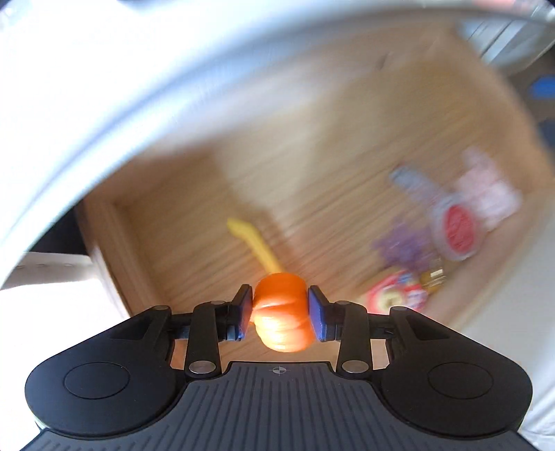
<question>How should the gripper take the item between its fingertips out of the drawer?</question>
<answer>Keep a gentle, steady grip on it and lift it straight up, clear of the drawer's sides.</answer>
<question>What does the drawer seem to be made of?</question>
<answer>Light-colored wood</answer>
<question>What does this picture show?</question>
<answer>A black two-fingered gripper reaches into an open wooden drawer, with a rounded orange object between its fingertips and a few small colorful items lying further back.</answer>
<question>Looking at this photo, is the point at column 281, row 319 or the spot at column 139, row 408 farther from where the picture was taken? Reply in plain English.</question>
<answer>That's the point at column 281, row 319.</answer>
